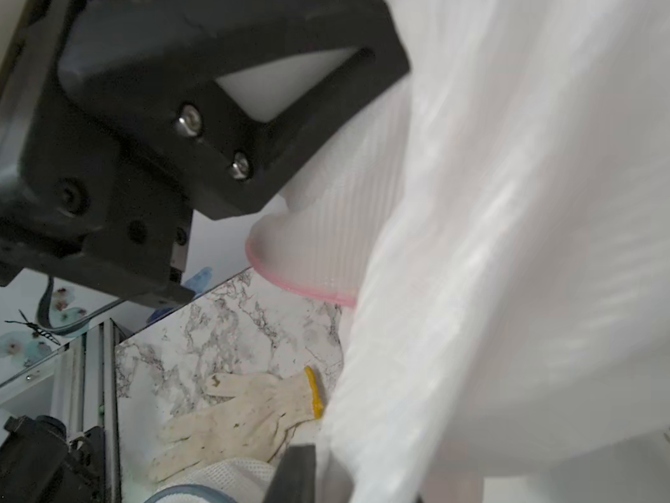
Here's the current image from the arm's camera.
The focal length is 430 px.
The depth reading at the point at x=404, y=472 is 68 mm.
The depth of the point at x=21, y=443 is 412 mm.
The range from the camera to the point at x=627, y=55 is 48 mm.
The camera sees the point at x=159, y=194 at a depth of 115 mm.
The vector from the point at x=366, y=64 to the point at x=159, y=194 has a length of 64 mm.
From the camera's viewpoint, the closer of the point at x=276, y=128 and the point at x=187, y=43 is the point at x=187, y=43.
